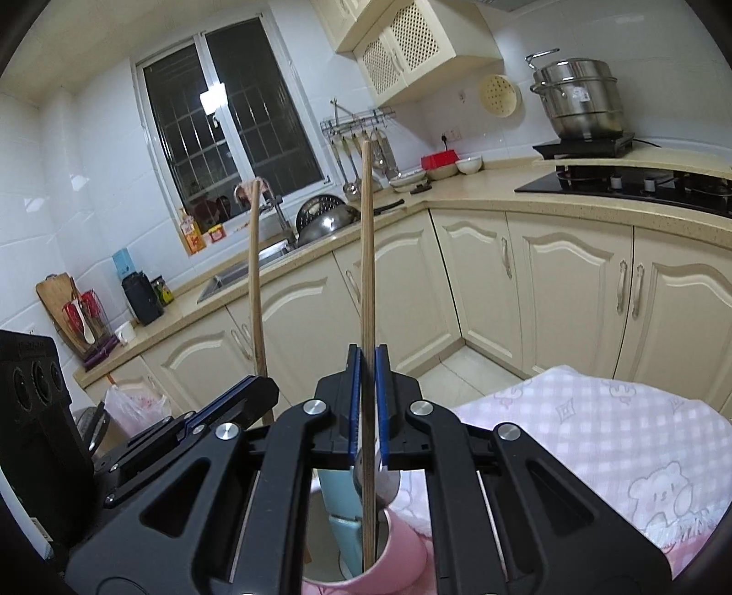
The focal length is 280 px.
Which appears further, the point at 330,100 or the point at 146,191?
the point at 330,100

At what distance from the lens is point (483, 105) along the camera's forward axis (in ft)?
3.685

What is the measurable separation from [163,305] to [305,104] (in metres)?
1.339

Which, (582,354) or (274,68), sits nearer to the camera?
(582,354)

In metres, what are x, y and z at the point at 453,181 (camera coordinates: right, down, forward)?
(0.428, -0.509, 1.323)

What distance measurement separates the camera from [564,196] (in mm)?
579

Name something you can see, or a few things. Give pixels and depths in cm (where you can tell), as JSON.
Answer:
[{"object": "pink cup", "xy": [402, 557]}, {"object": "light blue utensil", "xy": [341, 517], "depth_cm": 14.2}, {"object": "pink checked cloth", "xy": [594, 440]}]

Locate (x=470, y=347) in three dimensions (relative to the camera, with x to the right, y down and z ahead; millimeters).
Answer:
(521, 334, 1358)

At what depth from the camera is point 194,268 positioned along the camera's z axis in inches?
51.53

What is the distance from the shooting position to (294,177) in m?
1.504

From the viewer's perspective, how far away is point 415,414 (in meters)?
0.075

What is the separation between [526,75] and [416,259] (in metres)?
0.992

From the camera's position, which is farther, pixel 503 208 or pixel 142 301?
pixel 142 301

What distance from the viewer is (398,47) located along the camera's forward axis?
3.296 ft

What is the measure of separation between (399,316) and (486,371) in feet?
1.630

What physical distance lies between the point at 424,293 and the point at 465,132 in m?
0.958

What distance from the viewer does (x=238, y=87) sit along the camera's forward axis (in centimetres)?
122.1

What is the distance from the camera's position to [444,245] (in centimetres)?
112.4
